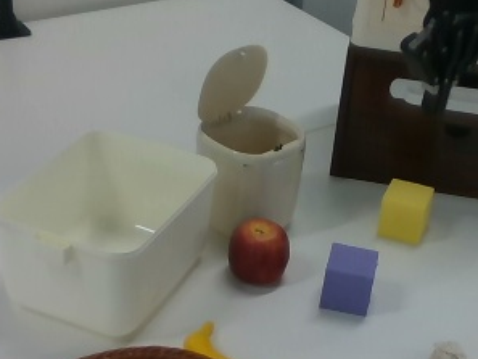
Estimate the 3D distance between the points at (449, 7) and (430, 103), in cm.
12.0
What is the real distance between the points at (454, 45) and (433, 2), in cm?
5.2
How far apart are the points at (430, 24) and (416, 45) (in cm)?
2.6
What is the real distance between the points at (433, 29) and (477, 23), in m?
0.054
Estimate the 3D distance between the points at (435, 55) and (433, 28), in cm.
4.8
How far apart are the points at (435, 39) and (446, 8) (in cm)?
3.5
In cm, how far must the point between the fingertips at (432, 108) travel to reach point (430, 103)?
2.2
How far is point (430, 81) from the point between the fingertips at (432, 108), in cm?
6.0
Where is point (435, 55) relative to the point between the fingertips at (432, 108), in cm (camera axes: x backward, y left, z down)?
5.1, 0.5, -4.7
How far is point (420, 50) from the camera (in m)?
0.943
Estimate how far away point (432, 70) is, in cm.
97.4
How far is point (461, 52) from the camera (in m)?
0.990
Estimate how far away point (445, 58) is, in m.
0.979
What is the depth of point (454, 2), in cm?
92.5
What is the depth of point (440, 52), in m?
0.974
